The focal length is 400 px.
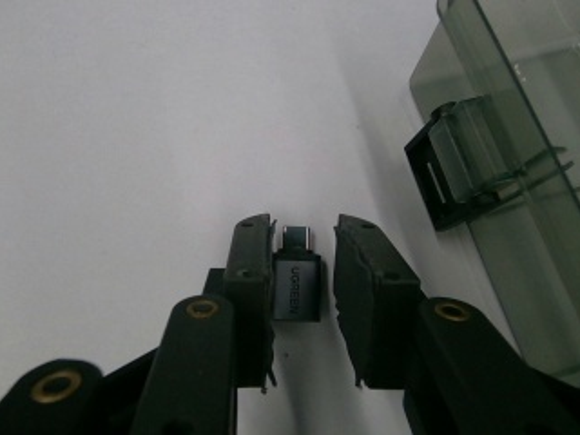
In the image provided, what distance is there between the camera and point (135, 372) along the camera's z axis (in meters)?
0.060

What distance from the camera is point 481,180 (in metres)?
0.092

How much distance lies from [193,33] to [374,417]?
13.3cm

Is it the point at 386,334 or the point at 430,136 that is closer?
the point at 386,334

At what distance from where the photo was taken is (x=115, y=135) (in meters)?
0.124

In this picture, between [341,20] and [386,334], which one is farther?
[341,20]

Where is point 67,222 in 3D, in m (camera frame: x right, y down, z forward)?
(-0.068, 0.001, 0.115)

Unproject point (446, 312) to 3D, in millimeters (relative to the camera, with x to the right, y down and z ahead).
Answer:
(25, 15, 64)

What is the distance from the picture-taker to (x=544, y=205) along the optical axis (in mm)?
83

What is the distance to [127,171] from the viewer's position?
12.1 cm

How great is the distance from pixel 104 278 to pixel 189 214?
1.21 inches

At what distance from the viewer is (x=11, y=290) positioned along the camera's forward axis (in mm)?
109

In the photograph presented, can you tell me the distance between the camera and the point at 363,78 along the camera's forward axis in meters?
0.133

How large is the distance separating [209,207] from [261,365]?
0.060 metres

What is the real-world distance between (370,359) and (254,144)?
7.7 cm

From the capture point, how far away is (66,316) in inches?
4.25

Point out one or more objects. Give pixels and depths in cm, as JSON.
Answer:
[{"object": "little grey adapter", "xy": [298, 289], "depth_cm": 9.2}, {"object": "black latch", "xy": [461, 164], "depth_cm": 9.6}, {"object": "box", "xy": [515, 225], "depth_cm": 9.3}]

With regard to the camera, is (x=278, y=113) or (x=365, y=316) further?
(x=278, y=113)
